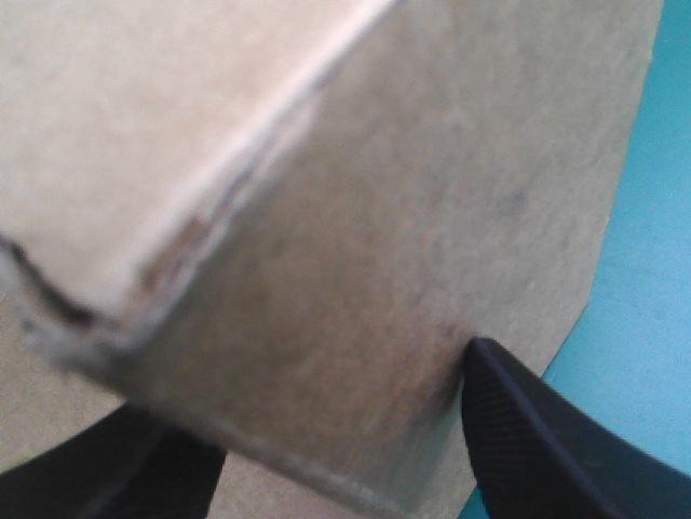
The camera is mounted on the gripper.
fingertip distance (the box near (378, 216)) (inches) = 2.5
